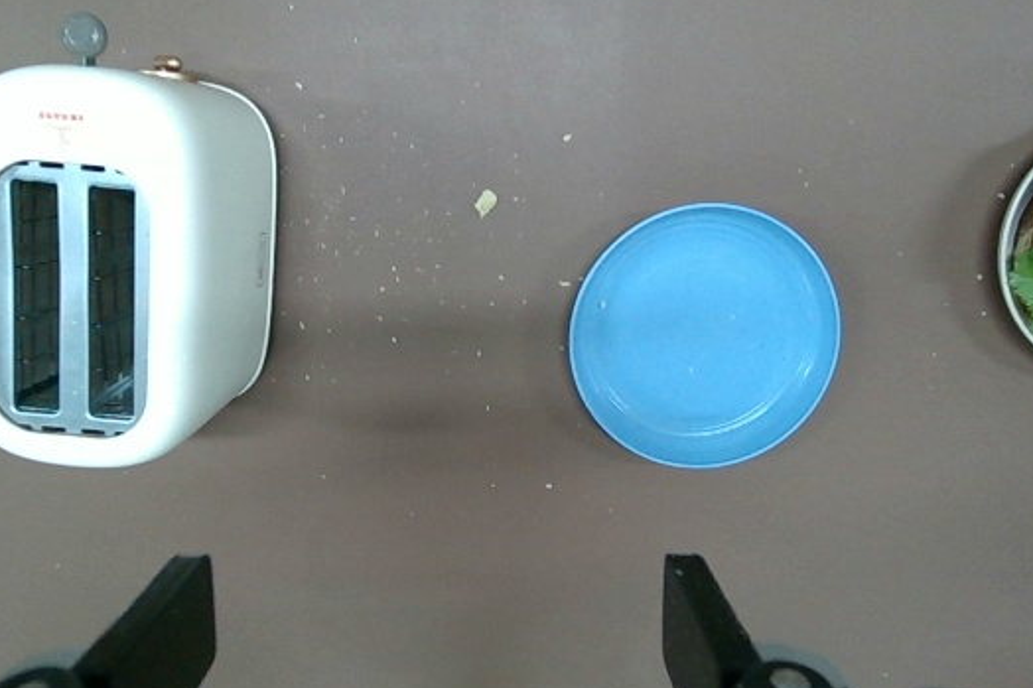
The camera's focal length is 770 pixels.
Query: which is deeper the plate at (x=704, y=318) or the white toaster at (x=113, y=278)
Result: the plate
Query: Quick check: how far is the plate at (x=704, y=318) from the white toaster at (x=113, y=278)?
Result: approx. 398 millimeters
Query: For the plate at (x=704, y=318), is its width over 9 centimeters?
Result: yes
